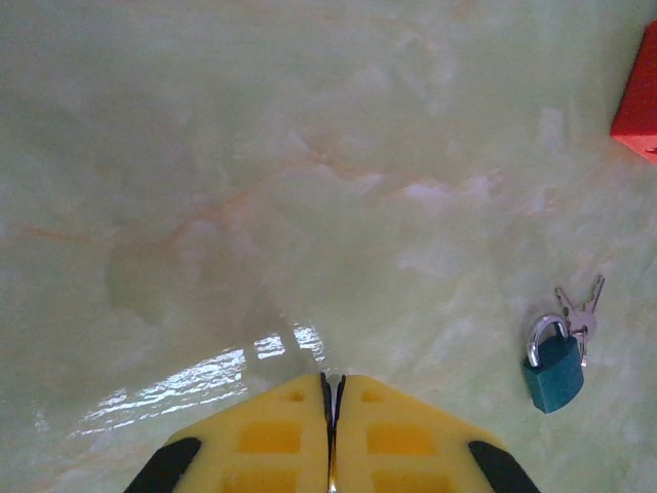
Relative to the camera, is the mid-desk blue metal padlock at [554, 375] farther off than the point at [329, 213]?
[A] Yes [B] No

A

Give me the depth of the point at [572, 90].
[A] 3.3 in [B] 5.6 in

B

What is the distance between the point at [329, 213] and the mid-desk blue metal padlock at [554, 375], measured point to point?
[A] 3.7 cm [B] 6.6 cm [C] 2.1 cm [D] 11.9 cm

D

